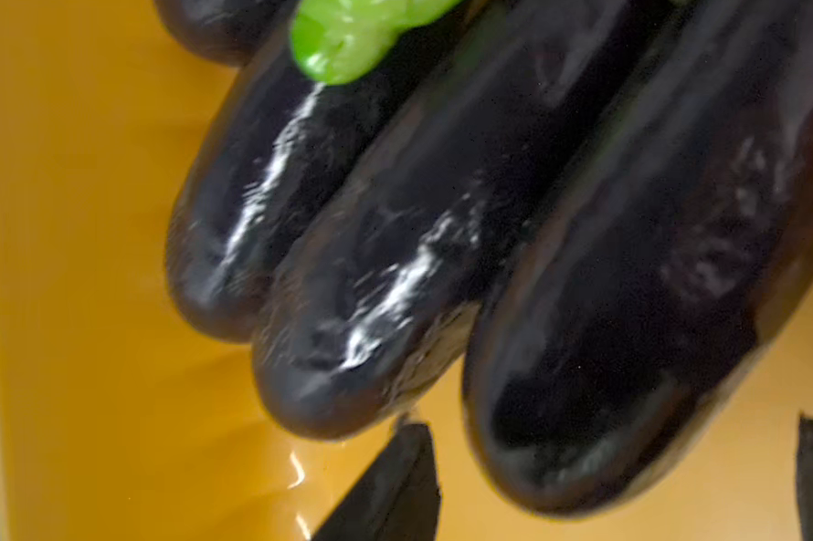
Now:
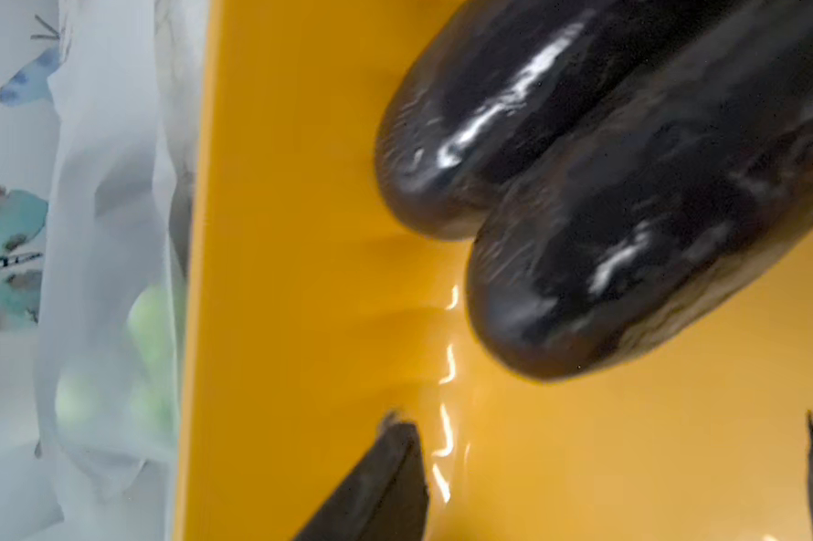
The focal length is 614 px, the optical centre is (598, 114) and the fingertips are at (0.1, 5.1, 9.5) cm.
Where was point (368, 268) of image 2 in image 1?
[196, 394]
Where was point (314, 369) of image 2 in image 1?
[153, 510]
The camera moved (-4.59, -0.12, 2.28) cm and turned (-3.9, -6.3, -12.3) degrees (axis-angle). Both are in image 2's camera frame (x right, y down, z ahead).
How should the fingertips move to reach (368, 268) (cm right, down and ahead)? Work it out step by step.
Same point in image 1: (196, 394)
Lens distortion: small
Without the rotation = (196, 394) rotated by (3.9, 6.3, 12.3) degrees = (253, 253)
Disparity in x = 253 - 368 = -115 px
Pixels from centre = 253 - 598 = -345 px
Depth = (focal length · move right - pixels from centre · move ahead) / disparity = (614 · (-4.59) - (-345) · 2.28) / (-115) = (-2818.26 - (-786.6)) / (-115) = -2031.66 / (-115) = 17.7 cm
Right of the camera ≈ -6.6 cm
Down from the camera ≈ 4.2 cm
From the fingertips = (right, down, depth) - fingertips = (-6.6, 4.2, 17.7) - (0.1, 5.1, 9.5) = (-6.7, -0.9, 8.2) cm
Would the fingertips close on that exact spot? no
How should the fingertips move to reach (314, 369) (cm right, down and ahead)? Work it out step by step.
Same point in image 1: (153, 510)
Lens distortion: small
Without the rotation = (153, 510) rotated by (3.9, 6.3, 12.3) degrees = (201, 343)
Disparity in x = 201 - 314 = -113 px
Pixels from centre = 201 - 598 = -397 px
Depth = (focal length · move right - pixels from centre · move ahead) / disparity = (614 · (-4.59) - (-397) · 2.28) / (-113) = (-2818.26 - (-905.16)) / (-113) = -1913.1 / (-113) = 16.9 cm
Right of the camera ≈ -7.9 cm
Down from the camera ≈ 6.6 cm
From the fingertips = (right, down, depth) - fingertips = (-7.9, 6.6, 16.9) - (0.1, 5.1, 9.5) = (-8.0, 1.5, 7.4) cm
Would the fingertips close on that exact spot? no
